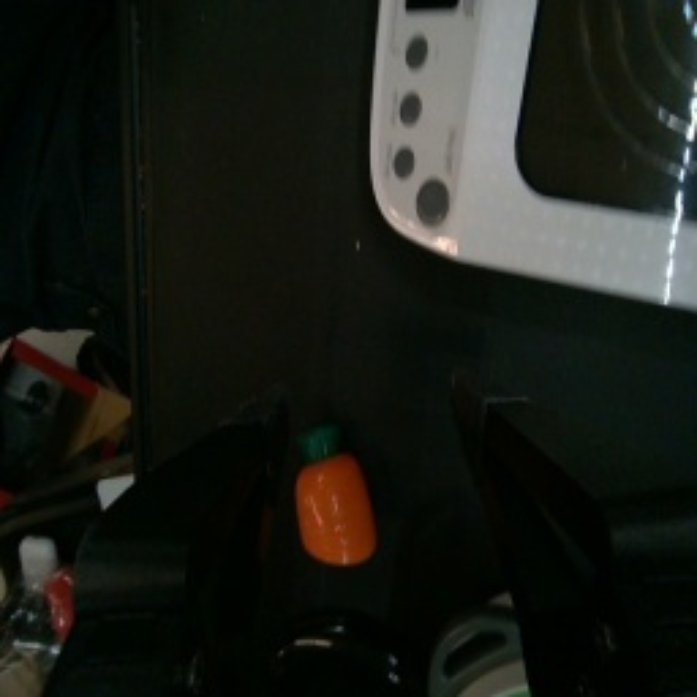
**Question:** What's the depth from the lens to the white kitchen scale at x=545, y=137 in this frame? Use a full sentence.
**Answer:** The white kitchen scale at x=545, y=137 lies at roughly 14 centimeters from the camera.

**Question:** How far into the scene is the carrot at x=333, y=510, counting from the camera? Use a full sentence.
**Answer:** From the viewpoint of this photo, the carrot at x=333, y=510 is 19 centimeters away.

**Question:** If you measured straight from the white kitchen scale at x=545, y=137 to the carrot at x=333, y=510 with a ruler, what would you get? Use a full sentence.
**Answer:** The distance separating the white kitchen scale at x=545, y=137 and the carrot at x=333, y=510 is roughly 14 centimeters.

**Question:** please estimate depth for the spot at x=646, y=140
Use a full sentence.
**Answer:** From where the picture was taken, the spot at x=646, y=140 is about 13 centimeters away.

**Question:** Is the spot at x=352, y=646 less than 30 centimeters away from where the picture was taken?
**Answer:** yes

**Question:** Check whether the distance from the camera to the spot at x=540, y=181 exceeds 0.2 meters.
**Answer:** no

